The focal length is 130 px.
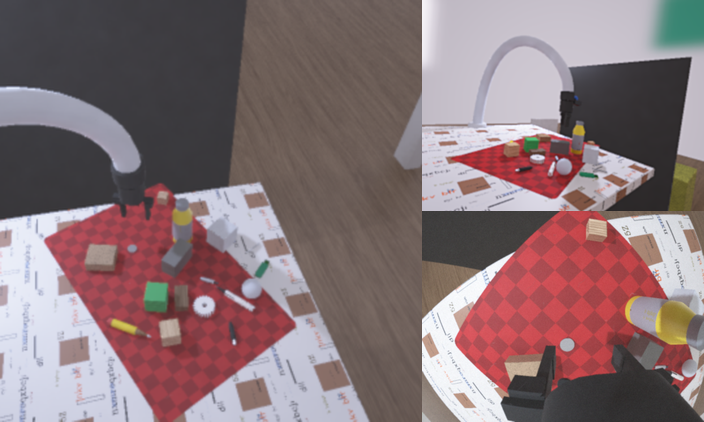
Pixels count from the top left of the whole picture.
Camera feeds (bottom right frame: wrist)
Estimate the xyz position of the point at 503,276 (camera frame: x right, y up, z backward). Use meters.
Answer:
(-0.087, 0.058, -0.177)

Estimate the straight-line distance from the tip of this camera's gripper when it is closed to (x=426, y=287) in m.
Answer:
1.714

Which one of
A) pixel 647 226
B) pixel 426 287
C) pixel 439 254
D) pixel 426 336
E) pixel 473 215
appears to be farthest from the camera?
pixel 426 287

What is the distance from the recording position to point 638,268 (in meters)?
0.178

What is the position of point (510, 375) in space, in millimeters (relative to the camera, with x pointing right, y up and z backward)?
(-81, -92, -182)

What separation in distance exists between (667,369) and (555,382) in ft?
0.802

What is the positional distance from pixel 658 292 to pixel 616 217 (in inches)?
40.75

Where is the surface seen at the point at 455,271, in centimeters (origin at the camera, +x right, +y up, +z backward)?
(-95.1, 39.8, -88.3)

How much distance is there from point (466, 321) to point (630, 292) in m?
0.269

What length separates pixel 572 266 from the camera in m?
0.177

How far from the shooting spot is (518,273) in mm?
177

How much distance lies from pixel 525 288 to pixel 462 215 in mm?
399

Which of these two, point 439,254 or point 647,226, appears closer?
point 647,226

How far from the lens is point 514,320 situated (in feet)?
0.625

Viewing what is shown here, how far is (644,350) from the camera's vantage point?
15.8cm

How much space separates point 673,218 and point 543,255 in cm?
28.1

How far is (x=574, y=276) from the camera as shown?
0.589 feet

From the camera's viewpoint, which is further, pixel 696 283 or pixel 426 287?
pixel 426 287

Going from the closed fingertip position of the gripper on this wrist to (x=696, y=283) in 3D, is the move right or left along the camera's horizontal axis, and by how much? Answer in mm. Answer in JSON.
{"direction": "right", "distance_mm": 267}

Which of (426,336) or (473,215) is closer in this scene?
(426,336)

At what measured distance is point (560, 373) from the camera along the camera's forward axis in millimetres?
209

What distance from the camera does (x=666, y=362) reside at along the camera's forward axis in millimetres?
214

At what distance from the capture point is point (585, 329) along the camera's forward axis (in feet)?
0.640

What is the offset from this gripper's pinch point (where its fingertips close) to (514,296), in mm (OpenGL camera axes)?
(-88, 61, -76)

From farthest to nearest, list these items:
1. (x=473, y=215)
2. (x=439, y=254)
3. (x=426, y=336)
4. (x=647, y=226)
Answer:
(x=439, y=254), (x=473, y=215), (x=426, y=336), (x=647, y=226)

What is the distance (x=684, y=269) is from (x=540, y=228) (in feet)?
0.897
